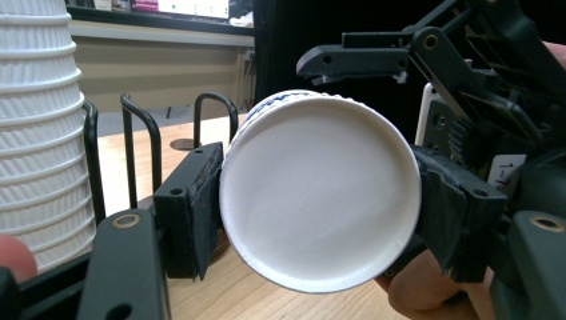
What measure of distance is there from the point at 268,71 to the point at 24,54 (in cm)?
142.9

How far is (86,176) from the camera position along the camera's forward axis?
18.2cm

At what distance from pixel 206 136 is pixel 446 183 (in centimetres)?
46.3

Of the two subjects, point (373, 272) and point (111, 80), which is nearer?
point (373, 272)

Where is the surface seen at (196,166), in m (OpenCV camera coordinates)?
(-0.026, 0.002, 0.087)

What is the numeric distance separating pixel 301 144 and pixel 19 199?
0.527 ft

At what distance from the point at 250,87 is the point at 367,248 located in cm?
191.5

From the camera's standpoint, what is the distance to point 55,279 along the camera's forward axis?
63mm

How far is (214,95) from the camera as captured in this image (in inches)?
10.38

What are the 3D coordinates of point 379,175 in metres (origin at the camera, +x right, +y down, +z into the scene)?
(0.030, 0.005, 0.089)

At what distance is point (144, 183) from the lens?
1.142ft

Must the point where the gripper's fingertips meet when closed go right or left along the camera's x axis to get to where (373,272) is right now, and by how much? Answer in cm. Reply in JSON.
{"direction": "right", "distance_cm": 1.8}

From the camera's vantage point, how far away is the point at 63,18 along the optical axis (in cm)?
14.8

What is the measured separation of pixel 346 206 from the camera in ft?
0.296

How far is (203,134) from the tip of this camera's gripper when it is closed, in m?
0.426

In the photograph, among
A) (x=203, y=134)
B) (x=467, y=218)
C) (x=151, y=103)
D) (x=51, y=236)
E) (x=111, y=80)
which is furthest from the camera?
(x=151, y=103)

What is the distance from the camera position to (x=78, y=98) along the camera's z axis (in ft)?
0.557

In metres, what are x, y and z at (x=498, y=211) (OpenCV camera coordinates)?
(0.052, 0.012, 0.069)

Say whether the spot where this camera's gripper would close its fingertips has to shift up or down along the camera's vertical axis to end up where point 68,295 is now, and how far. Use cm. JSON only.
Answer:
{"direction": "down", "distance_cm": 2.1}

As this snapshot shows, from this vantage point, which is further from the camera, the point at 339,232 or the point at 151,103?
the point at 151,103

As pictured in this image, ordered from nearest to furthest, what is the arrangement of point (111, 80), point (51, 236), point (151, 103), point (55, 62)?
point (55, 62), point (51, 236), point (111, 80), point (151, 103)

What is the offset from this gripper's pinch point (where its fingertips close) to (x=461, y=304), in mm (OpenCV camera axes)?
(68, 56, 12)

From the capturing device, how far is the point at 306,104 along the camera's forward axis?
0.086m

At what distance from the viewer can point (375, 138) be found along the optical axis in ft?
0.289

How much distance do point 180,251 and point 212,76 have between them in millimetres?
1828

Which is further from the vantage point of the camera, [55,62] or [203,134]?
[203,134]
